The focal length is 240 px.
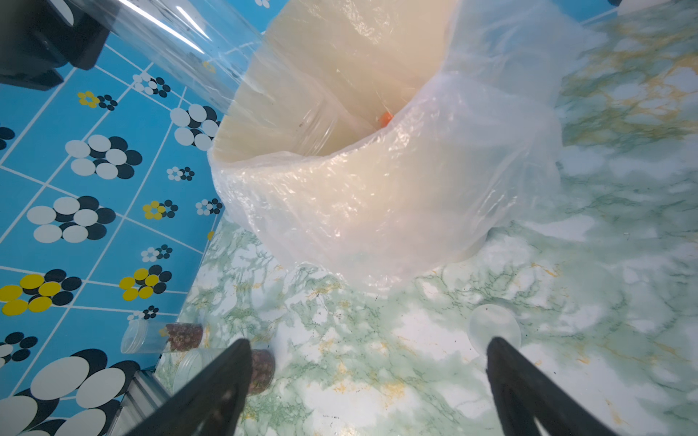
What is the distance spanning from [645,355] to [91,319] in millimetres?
935

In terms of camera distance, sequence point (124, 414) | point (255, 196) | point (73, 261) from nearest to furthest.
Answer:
point (255, 196) → point (73, 261) → point (124, 414)

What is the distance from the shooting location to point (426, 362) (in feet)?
0.993

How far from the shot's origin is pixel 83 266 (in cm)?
53.6

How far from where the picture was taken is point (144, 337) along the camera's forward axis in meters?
0.457

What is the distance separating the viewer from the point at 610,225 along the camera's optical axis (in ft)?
0.879

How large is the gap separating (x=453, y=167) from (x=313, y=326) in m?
0.365

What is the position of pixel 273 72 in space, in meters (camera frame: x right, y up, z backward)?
(-0.090, 0.133, -0.246)

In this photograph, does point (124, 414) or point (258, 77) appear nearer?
point (258, 77)

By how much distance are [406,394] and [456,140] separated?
0.305m

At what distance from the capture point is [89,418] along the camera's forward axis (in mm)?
557

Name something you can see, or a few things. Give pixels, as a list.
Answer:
- flat clear lid [494, 328]

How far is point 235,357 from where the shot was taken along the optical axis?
0.291 ft

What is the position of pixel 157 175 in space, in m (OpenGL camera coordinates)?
(-0.540, 0.094, -0.638)

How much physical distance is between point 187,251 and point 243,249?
252 millimetres

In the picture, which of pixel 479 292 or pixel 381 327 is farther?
pixel 381 327

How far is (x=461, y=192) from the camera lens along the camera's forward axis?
0.123 metres

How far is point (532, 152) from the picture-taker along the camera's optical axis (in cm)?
12.1
